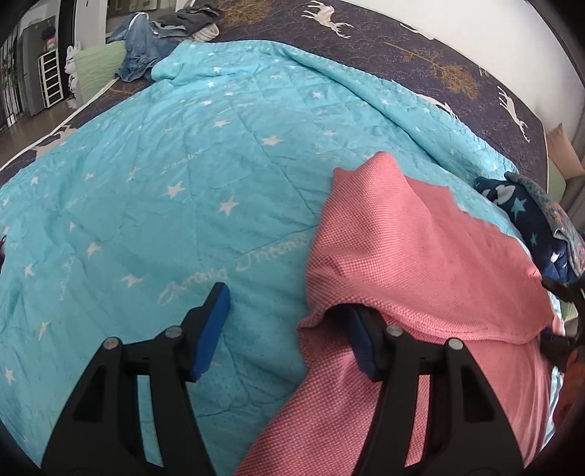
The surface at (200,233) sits 6.7 inches from the camera.
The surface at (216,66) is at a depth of 20.6 inches.
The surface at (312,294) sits 4.1 inches from the camera.
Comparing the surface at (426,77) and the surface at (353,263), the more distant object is the surface at (426,77).
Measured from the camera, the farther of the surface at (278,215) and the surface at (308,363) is the surface at (278,215).
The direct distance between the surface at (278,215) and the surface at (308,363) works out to 4.3 inches.
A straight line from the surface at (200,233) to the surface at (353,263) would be 4.7 inches long.
